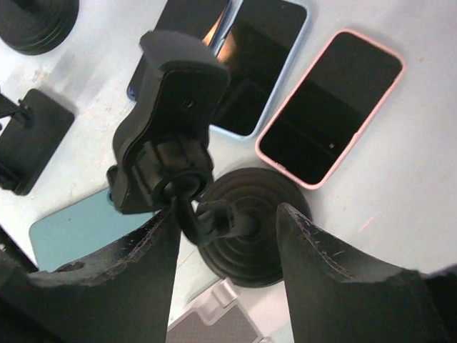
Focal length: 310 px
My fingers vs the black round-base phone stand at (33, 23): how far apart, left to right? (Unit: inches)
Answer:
Left by 9.1 in.
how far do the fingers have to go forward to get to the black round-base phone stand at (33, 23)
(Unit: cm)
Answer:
28.6 cm.
